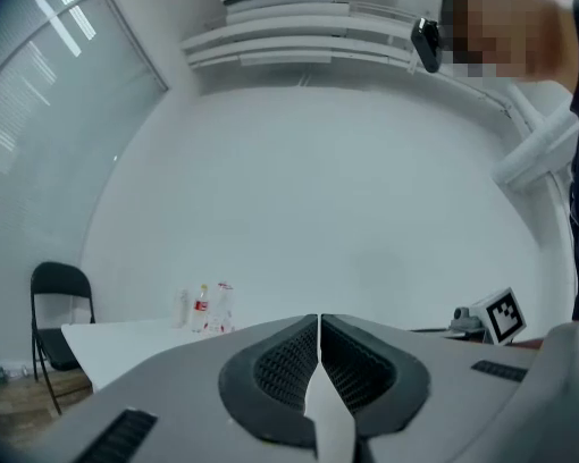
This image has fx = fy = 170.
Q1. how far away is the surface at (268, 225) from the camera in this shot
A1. Seen from the camera, the surface at (268, 225) lies at a depth of 0.912 m.

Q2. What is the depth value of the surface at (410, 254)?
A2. The depth of the surface at (410, 254) is 0.724 m.

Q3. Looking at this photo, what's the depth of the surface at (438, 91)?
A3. The camera sees the surface at (438, 91) at a depth of 1.062 m.

